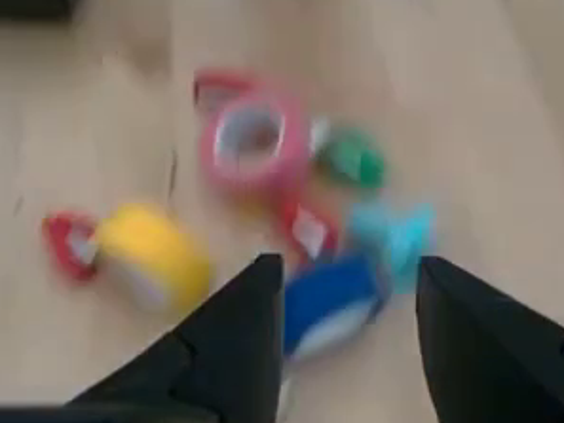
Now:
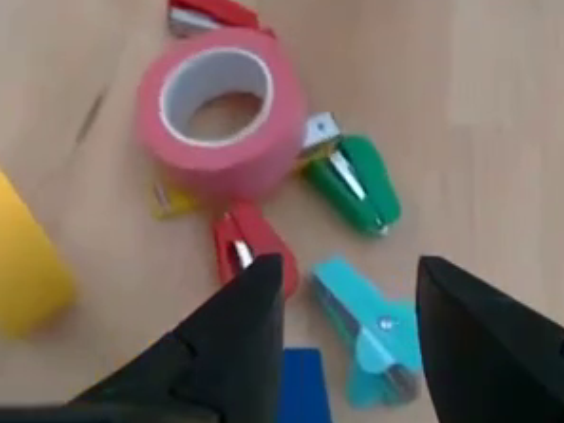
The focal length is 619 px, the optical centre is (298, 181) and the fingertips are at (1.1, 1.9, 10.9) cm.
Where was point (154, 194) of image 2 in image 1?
[231, 210]
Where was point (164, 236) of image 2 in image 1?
[246, 233]
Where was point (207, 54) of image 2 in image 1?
[235, 112]
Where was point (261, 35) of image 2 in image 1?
[262, 86]
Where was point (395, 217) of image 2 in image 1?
[382, 177]
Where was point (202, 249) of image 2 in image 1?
[271, 235]
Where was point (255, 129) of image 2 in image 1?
[279, 149]
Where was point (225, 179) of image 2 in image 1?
[272, 187]
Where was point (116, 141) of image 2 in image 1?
[195, 185]
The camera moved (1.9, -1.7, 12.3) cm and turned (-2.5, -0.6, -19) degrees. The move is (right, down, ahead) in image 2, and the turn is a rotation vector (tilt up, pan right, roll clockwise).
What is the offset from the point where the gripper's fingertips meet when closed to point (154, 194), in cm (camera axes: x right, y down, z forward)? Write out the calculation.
Match in image 1: (231, 210)
Lens distortion: small
With the camera's turn undone = (231, 210) rotated by (2.5, 0.6, 19) degrees = (236, 161)
Parallax in x = 236 − 154 = 82 px
Pixels from centre = 236 − 298 = -62 px
Depth = (focal length × move right − pixels from centre × move ahead) ÷ parallax = (619 × 1.9 − (-62) × 12.3) ÷ 82 = (1176.1 − (-762.6)) ÷ 82 = 1938.7 ÷ 82 = 23.6 cm
Right of the camera = (x − centre x) × depth ÷ focal length = (154 − 298) × 23.6 ÷ 619 = -5.5 cm
Down from the camera = (y − centre y) × depth ÷ focal length = (194 − 181) × 23.6 ÷ 619 = 0.5 cm
From the fingertips = (right, down, depth) − fingertips = (-5.5, 0.5, 23.6) − (1.1, 1.9, 10.9) = (-6.6, -1.4, 12.7) cm
Between the fingers? no
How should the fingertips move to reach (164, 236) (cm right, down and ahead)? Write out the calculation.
Match in image 1: (246, 233)
Lens distortion: small
With the camera's turn undone = (246, 233) rotated by (2.5, 0.6, 19) degrees = (243, 188)
Parallax in x = 243 − 164 = 79 px
Pixels from centre = 243 − 298 = -55 px
Depth = (focal length × move right − pixels from centre × move ahead) ÷ parallax = (619 × 1.9 − (-55) × 12.3) ÷ 79 = (1176.1 − (-676.5)) ÷ 79 = 1852.6 ÷ 79 = 23.5 cm
Right of the camera = (x − centre x) × depth ÷ focal length = (164 − 298) × 23.5 ÷ 619 = -5.1 cm
Down from the camera = (y − centre y) × depth ÷ focal length = (236 − 181) × 23.5 ÷ 619 = 2.1 cm
From the fingertips = (right, down, depth) − fingertips = (-5.1, 2.1, 23.5) − (1.1, 1.9, 10.9) = (-6.2, 0.2, 12.6) cm
Between the fingers? no
